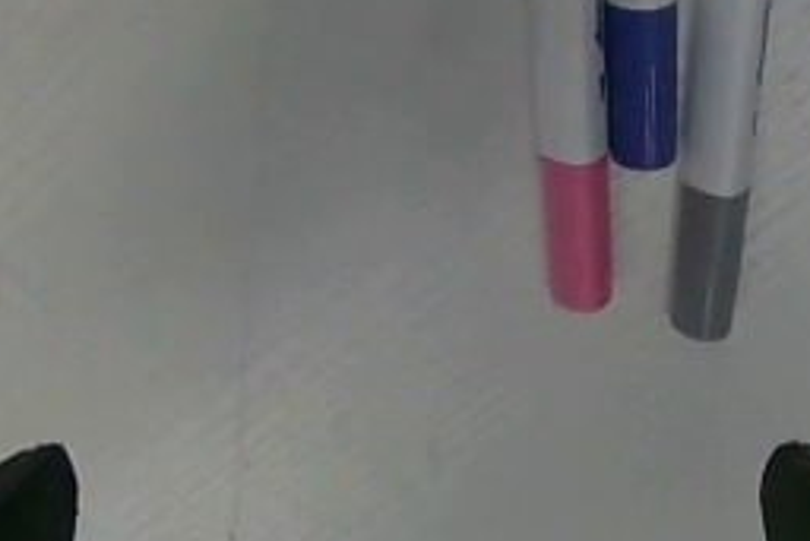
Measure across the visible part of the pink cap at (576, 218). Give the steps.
Actual size ≈ 3.0 cm
Edges: (575, 164), (580, 310)
Size in pixels = √((580 - 575)² + (310 - 164)²) = 146 px
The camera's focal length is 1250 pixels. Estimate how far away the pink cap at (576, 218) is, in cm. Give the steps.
Distance from the camera = focal length · actual size / size in pixels = 1250 · 3.0 / 146 = 25.7 cm
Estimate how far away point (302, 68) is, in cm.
23.5
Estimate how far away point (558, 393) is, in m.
0.259
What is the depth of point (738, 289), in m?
0.251
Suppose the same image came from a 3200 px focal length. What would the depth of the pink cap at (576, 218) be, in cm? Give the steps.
Distance from the camera = focal length · actual size / size in pixels = 3200 · 3.0 / 146 = 65.8 cm
